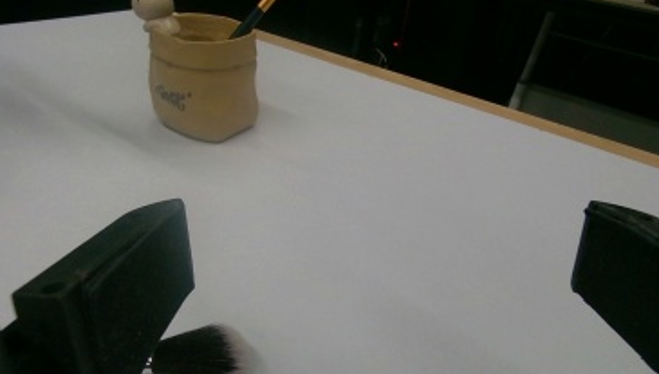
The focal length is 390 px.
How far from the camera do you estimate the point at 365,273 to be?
21.2 centimetres

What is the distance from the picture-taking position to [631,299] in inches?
2.85

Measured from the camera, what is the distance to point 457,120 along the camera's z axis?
1.280 feet

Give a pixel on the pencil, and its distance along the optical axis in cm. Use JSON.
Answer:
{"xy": [262, 8], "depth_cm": 29.5}

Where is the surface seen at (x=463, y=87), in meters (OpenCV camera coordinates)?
(0.585, -0.434, 1.702)

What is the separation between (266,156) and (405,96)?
0.197m

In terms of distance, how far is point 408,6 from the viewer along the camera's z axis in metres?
1.882

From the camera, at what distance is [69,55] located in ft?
1.418

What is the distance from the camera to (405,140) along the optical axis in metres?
0.345

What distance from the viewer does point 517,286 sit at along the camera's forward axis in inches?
8.36

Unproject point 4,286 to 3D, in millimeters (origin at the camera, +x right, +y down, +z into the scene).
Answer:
(-151, 46, 187)

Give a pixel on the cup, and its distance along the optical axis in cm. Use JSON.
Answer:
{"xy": [204, 74], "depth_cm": 27.8}

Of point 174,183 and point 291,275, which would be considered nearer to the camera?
point 291,275

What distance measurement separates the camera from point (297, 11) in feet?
4.777

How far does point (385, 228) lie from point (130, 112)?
0.240 metres

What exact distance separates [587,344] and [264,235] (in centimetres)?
17.7

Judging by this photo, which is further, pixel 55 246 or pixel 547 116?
pixel 547 116

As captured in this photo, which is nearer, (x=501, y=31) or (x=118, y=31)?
(x=118, y=31)

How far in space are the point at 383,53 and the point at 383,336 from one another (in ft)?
6.412
